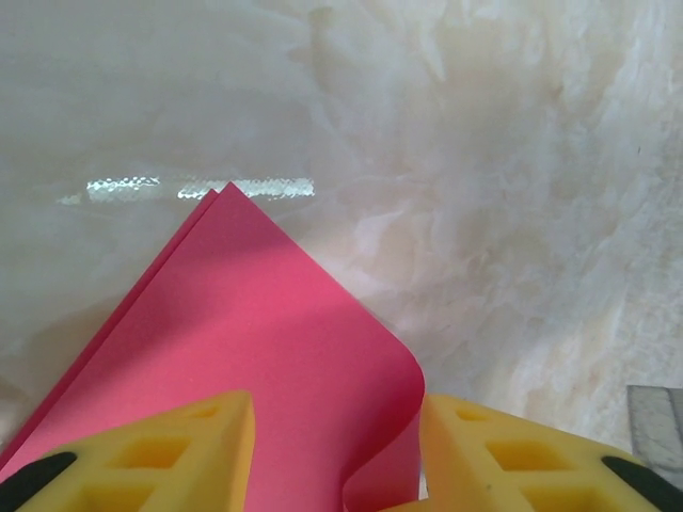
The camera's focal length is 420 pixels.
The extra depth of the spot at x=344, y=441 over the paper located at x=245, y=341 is 34 mm.
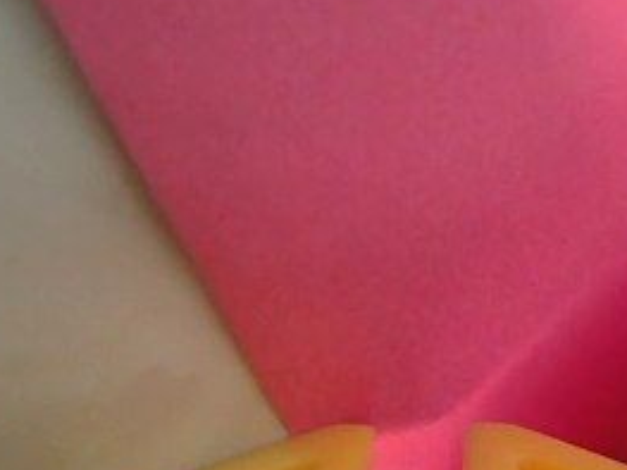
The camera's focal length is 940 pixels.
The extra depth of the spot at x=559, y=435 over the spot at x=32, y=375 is 39 mm.
